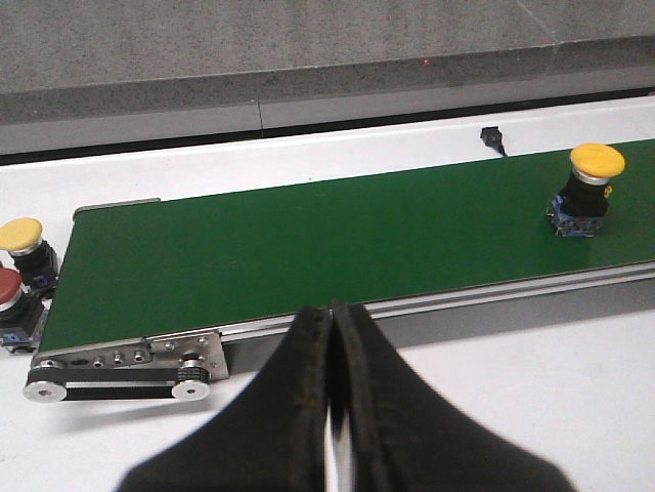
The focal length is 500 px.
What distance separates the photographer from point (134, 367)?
0.372m

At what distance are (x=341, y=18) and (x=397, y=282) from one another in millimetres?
429

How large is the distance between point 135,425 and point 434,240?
28.0cm

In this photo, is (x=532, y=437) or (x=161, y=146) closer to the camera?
(x=532, y=437)

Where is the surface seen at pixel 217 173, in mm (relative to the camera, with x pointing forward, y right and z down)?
(604, -134, -60)

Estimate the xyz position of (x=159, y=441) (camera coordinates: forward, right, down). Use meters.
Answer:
(0.382, -0.128, 0.164)

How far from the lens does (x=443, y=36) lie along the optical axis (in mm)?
631

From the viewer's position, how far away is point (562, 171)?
47.8cm

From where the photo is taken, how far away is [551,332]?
0.441 metres

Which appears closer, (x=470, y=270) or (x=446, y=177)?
(x=470, y=270)

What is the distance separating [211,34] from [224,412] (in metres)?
0.658

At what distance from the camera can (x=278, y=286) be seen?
39.6 centimetres

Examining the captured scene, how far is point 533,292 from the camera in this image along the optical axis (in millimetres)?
404

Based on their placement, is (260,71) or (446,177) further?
(260,71)

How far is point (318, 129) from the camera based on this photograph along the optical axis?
0.662 meters

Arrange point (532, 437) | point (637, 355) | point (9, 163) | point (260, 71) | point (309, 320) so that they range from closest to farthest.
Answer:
point (309, 320), point (532, 437), point (637, 355), point (260, 71), point (9, 163)

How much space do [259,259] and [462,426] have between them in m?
0.358

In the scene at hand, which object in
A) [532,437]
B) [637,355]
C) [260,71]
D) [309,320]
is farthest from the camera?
[260,71]

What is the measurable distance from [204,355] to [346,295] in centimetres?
11.7

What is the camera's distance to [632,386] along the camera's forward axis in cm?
40.3

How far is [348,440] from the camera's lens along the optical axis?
0.263ft

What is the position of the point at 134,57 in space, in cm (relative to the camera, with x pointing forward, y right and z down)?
(61.4, -23.5, -20.1)

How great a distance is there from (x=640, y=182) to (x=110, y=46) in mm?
614
